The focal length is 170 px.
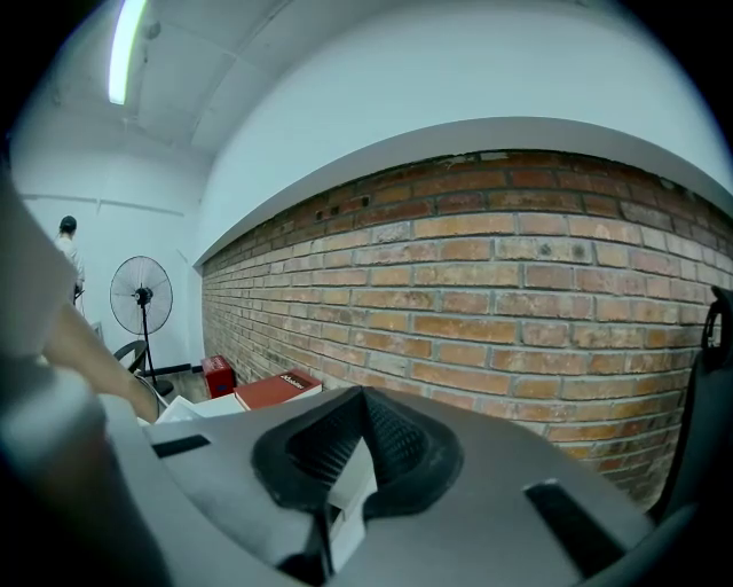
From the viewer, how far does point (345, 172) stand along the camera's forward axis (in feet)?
1.33

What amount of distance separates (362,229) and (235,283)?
1002 mm

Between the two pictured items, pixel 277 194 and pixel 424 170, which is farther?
pixel 277 194

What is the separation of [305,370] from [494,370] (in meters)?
0.59

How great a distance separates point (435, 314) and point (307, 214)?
22.52 inches

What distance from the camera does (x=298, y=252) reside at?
24.64 inches

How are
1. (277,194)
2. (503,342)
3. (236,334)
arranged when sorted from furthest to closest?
(236,334), (277,194), (503,342)

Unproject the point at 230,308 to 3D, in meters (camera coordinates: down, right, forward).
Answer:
(0.082, -0.951, 1.025)

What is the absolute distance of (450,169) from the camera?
0.35m

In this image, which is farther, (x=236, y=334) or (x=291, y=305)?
(x=236, y=334)

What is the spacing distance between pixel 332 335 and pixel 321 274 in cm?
20.2

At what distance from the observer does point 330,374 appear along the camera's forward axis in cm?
53.2

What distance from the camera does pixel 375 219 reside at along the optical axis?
0.46m

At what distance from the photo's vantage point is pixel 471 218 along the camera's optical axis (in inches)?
13.07

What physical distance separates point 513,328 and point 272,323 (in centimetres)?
84.3

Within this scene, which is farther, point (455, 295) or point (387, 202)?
point (387, 202)

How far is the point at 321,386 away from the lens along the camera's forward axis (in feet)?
1.75

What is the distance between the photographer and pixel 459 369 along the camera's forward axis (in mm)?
341

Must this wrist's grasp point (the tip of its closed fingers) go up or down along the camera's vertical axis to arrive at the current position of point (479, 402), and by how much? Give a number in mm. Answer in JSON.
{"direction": "down", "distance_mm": 185}

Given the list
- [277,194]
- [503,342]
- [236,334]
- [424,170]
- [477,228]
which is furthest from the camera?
[236,334]

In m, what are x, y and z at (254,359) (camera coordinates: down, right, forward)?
(0.340, -0.613, 0.820)

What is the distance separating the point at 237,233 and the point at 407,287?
0.99 meters

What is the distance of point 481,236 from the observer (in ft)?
1.06

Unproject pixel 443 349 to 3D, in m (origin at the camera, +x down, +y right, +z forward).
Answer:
(0.117, 0.173, 0.363)

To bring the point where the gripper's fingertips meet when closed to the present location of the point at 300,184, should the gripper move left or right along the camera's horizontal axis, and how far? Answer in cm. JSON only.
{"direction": "left", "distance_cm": 19.2}

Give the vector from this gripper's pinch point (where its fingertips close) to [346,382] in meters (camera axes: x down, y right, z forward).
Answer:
(0.209, -0.056, 0.392)

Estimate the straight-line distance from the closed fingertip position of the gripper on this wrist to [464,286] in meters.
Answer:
0.33
